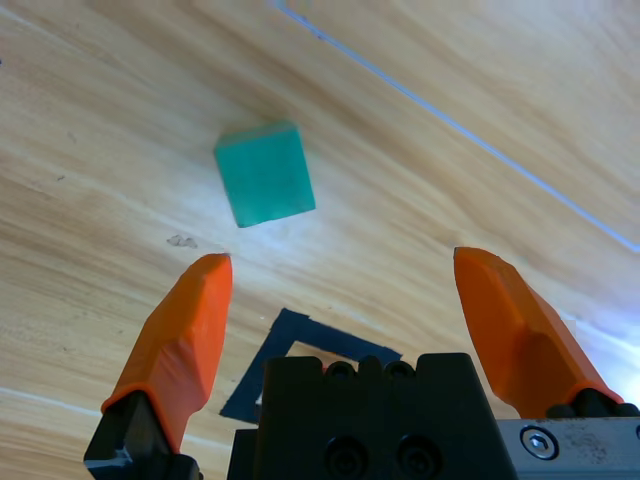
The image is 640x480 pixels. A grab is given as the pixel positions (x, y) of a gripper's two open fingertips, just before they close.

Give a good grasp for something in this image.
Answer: [[208, 180], [320, 152]]

